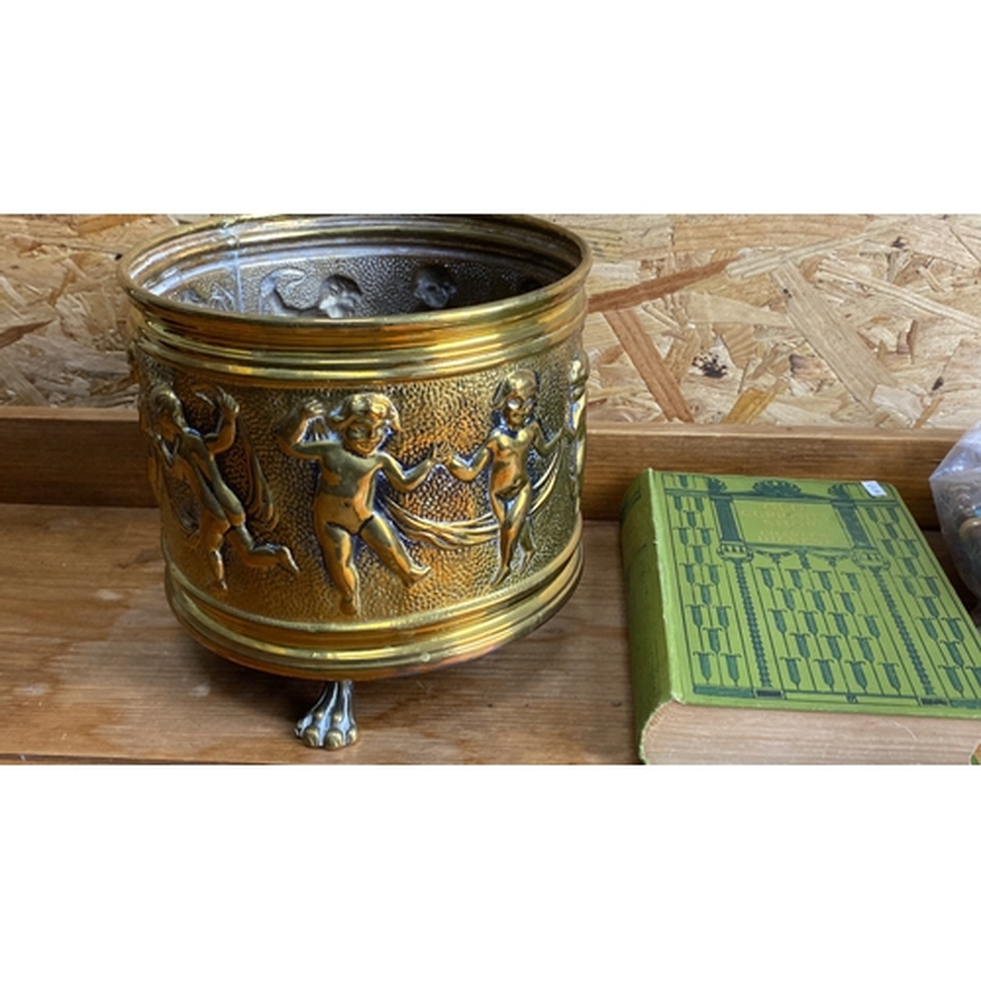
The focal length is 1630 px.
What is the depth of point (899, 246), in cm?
102.8
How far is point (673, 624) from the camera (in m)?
0.909
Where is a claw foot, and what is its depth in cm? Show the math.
Position in the image: (330, 719)
Endpoints: (316, 746), (350, 681)
Span in the image = √((350 - 316)² + (746 - 681)²) = 73 px
Actual span ≈ 4.0 cm
Depth = focal length · actual span / span in the image = 1630 · 4.0 / 73 = 89.3 cm
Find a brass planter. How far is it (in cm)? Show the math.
Position in the image: (363, 436)
Endpoints: (352, 216), (356, 734)
Span in the image = √((356 - 352)² + (734 - 216)²) = 518 px
Actual span ≈ 26.9 cm
Depth = focal length · actual span / span in the image = 1630 · 26.9 / 518 = 84.6 cm
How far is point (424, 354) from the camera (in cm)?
80.4
